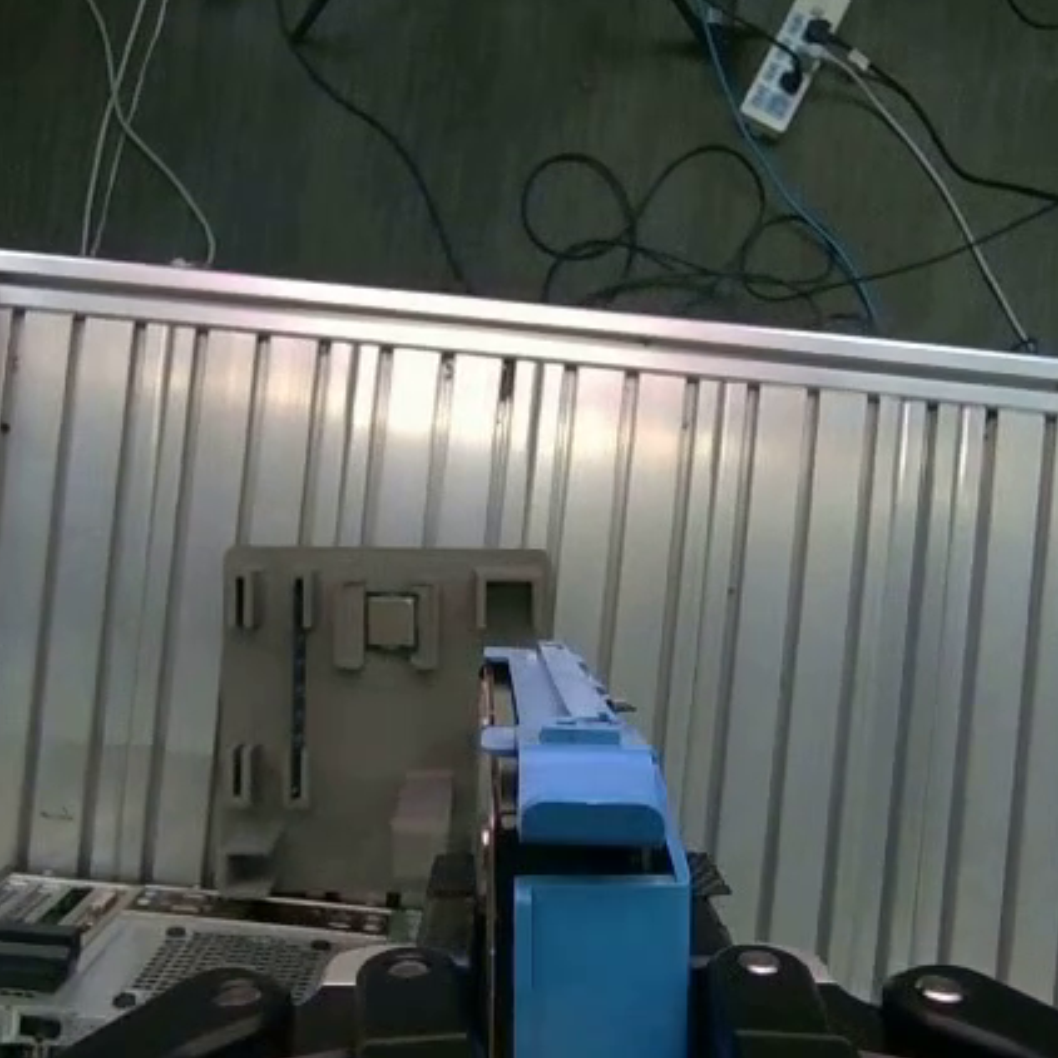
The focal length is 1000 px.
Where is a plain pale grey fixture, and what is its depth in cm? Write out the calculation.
Position in the image: (362, 705)
Edge pixels: (365, 901), (390, 551)
Span in the image = sqrt((390 - 365)**2 + (901 - 551)**2) = 351 px
Physical span ~ 22.3 cm
Distance = focal length * physical span / span in the image = 1000 * 22.3 / 351 = 63.5 cm
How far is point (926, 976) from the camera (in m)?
0.112
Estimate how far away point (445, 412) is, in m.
0.646
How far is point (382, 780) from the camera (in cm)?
62.9
